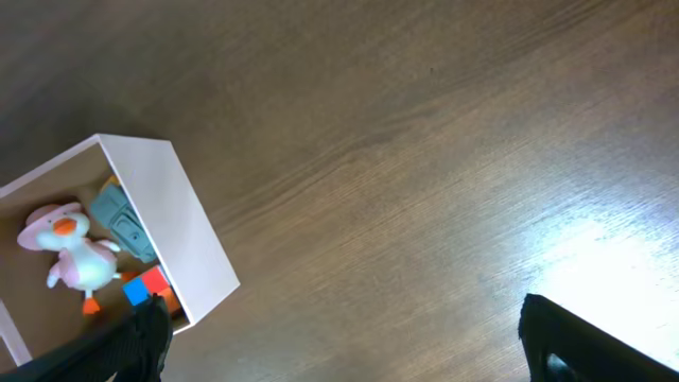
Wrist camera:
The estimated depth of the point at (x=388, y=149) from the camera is 366mm.
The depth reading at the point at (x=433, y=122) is 359mm.
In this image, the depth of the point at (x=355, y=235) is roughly 377mm.
